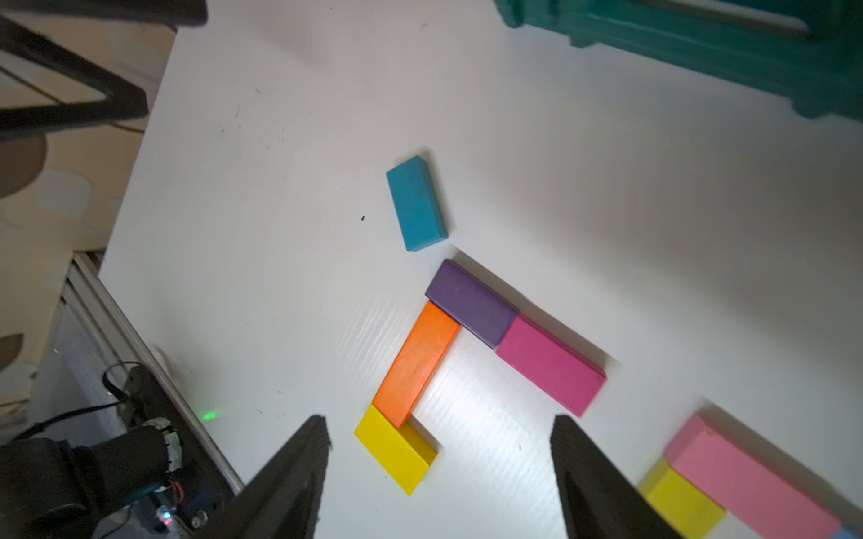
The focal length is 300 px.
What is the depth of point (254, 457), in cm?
29.0
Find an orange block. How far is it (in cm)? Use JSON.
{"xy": [436, 328], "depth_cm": 21.1}
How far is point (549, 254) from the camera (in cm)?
19.5
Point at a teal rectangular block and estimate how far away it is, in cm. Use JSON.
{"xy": [411, 187], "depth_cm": 21.7}
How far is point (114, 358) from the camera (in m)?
0.395
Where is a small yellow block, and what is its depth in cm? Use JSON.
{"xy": [400, 450], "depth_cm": 22.1}
